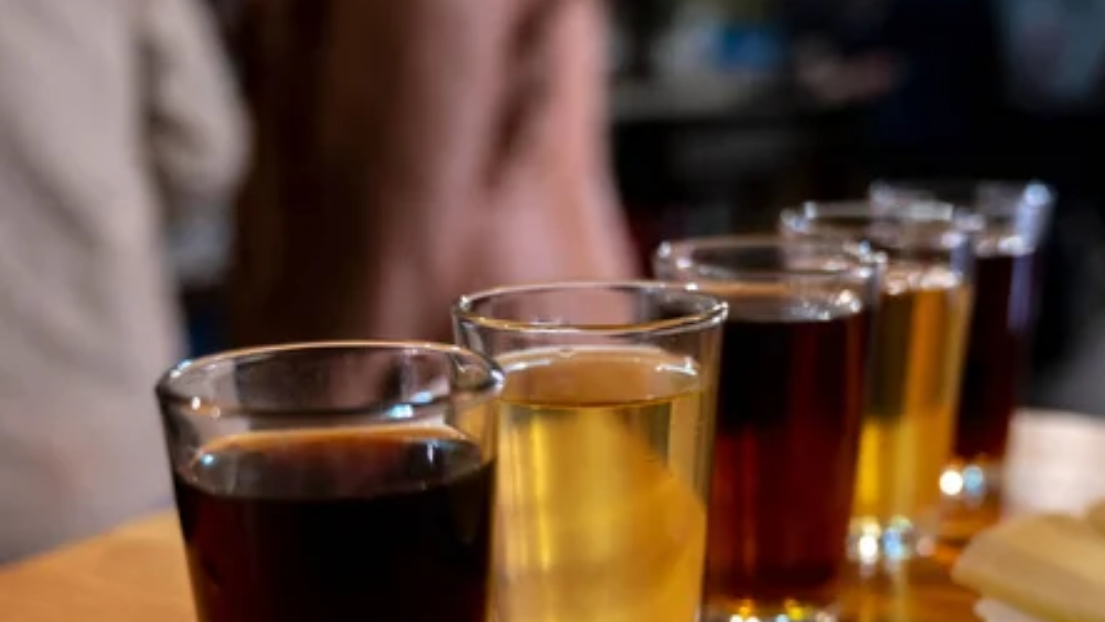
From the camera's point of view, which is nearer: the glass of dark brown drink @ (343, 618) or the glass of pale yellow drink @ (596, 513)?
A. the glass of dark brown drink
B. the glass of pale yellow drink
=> A.
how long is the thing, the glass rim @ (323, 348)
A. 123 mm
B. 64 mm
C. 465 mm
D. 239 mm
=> B.
